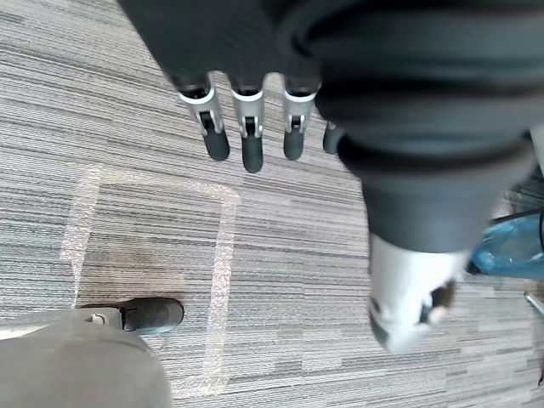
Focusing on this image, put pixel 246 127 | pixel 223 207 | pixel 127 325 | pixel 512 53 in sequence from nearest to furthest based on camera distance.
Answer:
pixel 512 53 < pixel 246 127 < pixel 127 325 < pixel 223 207

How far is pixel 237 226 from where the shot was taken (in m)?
0.586

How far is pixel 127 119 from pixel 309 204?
0.451 m

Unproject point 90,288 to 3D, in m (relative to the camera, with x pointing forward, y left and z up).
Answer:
(0.476, 0.352, -0.145)

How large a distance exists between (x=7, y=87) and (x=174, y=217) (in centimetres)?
38.5

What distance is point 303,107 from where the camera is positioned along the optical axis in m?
0.129

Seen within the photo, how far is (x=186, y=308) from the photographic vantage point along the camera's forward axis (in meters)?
0.528

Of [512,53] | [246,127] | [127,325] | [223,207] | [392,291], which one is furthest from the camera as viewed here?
[223,207]

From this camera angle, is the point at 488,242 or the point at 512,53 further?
the point at 488,242

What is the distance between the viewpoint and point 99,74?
0.530 metres

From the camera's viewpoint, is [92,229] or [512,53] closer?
[512,53]

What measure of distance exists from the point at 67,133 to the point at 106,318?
36.5cm

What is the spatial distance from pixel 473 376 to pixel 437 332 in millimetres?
208

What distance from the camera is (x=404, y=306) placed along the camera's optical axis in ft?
0.224

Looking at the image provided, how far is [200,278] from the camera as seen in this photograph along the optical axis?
544 millimetres

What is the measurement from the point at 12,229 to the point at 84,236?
0.363ft

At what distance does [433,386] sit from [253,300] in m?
0.601

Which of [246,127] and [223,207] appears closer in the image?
[246,127]

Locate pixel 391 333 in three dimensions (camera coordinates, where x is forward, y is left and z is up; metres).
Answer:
(0.077, -0.034, -0.037)

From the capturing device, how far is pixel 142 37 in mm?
62

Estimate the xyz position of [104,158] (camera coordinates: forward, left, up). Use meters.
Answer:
(0.511, 0.351, 0.105)

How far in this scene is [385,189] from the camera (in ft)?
0.171

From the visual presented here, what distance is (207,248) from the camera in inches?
21.94
